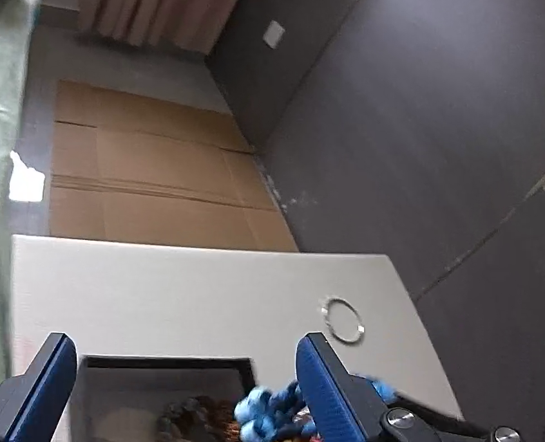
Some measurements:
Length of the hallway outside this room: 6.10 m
Prompt: Is the camera more than 60 cm away from the white table at (180, 283)? True or false?
Response: False

Prompt: does the camera sit more than 190 cm from point (431, 242)
True or false?
Response: False

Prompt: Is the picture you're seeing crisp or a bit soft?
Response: It's a bit soft, with some blur and grain.

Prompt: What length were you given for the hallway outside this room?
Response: The hallway's length was given as 6.10 m.

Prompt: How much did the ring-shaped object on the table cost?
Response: Can't tell from the photo.

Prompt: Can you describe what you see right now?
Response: Between two blue gripper fingers, I see a white table with a ring-shaped object, a dark-rimmed open box and a bright blue item on it, with flattened cardboard on the floor beyond and a dark grey wall to the right.

